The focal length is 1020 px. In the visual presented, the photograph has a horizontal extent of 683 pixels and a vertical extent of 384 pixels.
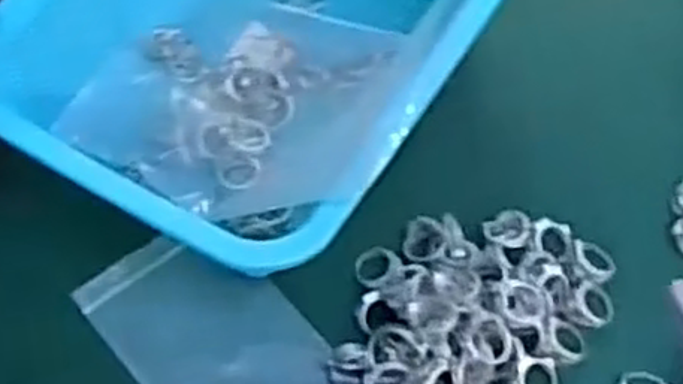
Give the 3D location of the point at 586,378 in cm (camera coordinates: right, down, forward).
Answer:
(10.8, 8.3, 47.1)

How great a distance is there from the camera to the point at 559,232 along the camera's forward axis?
50.7 centimetres

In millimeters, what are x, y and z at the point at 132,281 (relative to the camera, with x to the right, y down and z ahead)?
(-101, 43, 483)

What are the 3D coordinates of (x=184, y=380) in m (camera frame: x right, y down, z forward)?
(-0.071, 0.086, 0.459)

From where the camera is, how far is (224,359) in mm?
467

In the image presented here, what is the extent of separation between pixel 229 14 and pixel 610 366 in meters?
0.265

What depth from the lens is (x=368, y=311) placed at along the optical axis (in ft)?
1.554

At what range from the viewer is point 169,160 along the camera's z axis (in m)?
0.508

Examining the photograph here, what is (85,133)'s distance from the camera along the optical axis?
494mm

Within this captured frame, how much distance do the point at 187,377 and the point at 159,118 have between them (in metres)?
0.139

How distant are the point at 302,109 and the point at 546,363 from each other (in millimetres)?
173

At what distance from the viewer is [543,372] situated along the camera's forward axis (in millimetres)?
470

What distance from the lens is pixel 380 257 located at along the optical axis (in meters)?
0.498

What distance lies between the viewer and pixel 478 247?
1.640 feet

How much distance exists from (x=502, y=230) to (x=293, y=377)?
124 millimetres

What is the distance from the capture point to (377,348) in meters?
0.456
